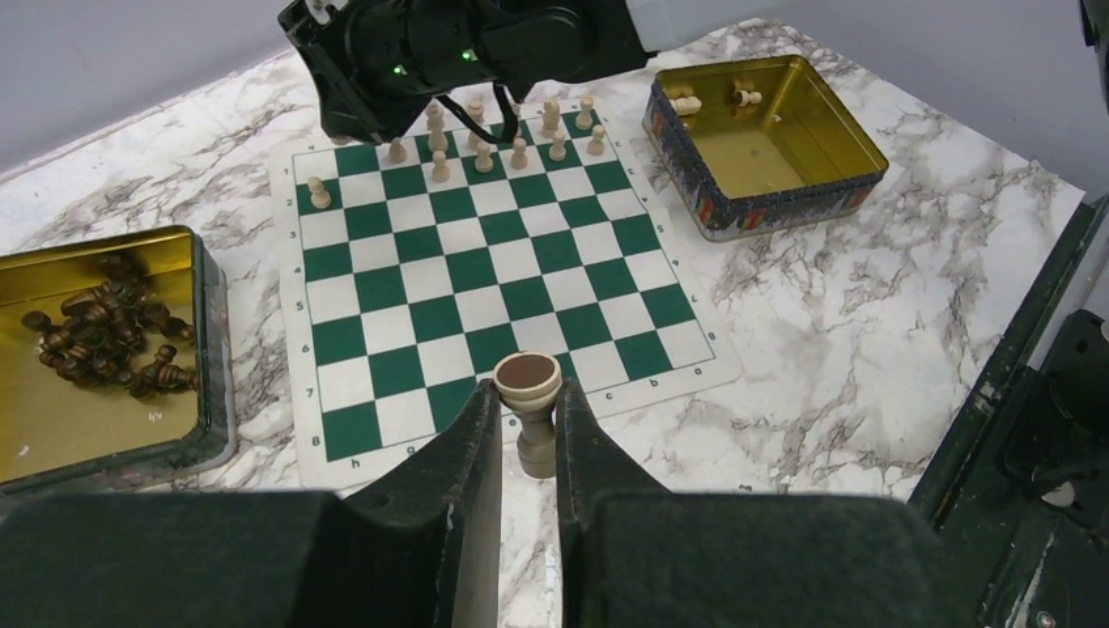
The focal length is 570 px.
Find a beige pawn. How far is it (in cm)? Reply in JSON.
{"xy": [321, 196], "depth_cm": 48.6}
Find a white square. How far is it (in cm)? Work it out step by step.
Location: (344, 376)
Edge pixels: (321, 389), (371, 378)
Size in the image = √((371 − 321)² + (389 − 378)²) = 51 px
Real size ≈ 3.6 cm
Distance = focal length × real size ÷ size in the image = 570 × 3.6 ÷ 51 = 40.2 cm
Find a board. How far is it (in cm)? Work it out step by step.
Location: (459, 271)
Edge pixels: (285, 324), (667, 220)
Size in the image = √((667 − 285)² + (324 − 220)²) = 396 px
Real size ≈ 33.2 cm
Distance = focal length × real size ÷ size in the image = 570 × 33.2 ÷ 396 = 47.8 cm
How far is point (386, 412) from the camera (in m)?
0.41
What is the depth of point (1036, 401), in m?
0.45
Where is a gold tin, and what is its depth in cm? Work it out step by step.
Location: (776, 162)
Edge pixels: (665, 162), (857, 121)
Size in the image = √((857 − 665)² + (162 − 121)²) = 196 px
Real size ≈ 18.6 cm
Distance = focal length × real size ÷ size in the image = 570 × 18.6 ÷ 196 = 54.1 cm
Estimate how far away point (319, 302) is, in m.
0.44
